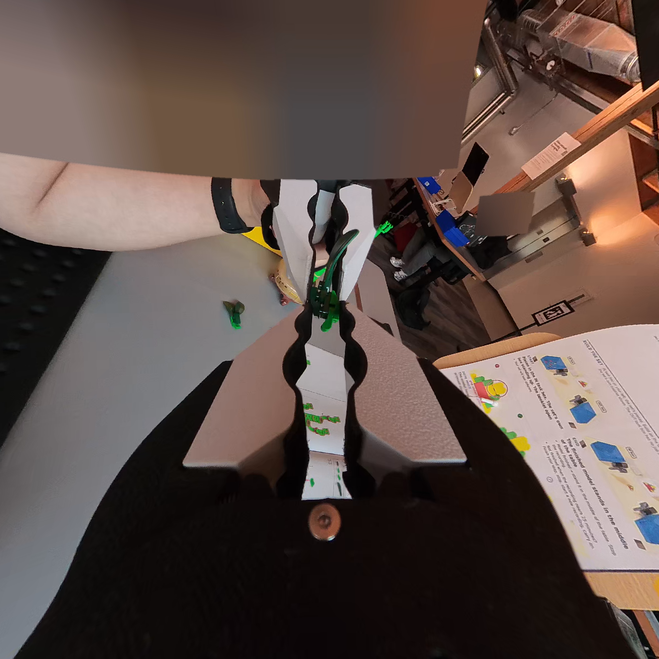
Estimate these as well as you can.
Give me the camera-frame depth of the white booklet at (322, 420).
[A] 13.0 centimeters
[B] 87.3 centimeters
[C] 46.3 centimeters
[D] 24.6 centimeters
[C]
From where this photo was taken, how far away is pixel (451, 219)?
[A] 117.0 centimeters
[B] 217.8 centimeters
[B]
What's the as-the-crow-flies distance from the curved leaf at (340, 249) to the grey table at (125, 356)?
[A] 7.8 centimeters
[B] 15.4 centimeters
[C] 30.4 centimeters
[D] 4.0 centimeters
[C]
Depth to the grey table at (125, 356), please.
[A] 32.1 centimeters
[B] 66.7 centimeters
[A]
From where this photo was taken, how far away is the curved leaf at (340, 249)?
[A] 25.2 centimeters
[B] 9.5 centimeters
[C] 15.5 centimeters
[C]
